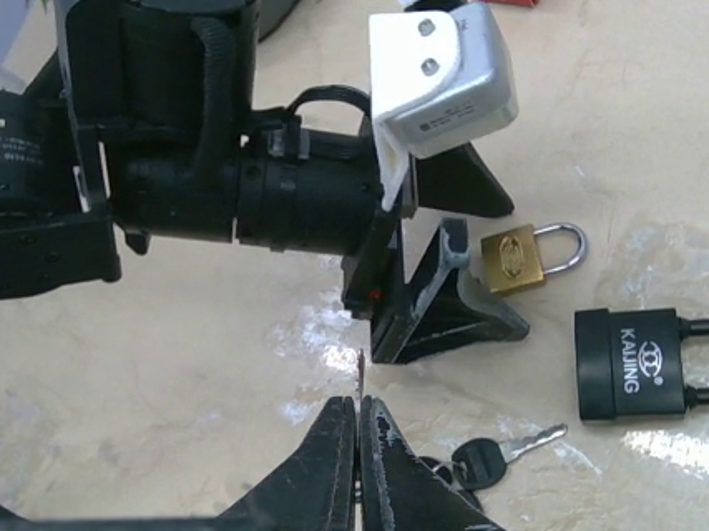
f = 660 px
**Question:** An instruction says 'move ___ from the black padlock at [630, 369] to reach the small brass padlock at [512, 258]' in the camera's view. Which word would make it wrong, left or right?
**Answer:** Right

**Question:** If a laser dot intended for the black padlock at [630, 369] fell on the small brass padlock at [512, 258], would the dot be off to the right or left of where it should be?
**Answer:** Left

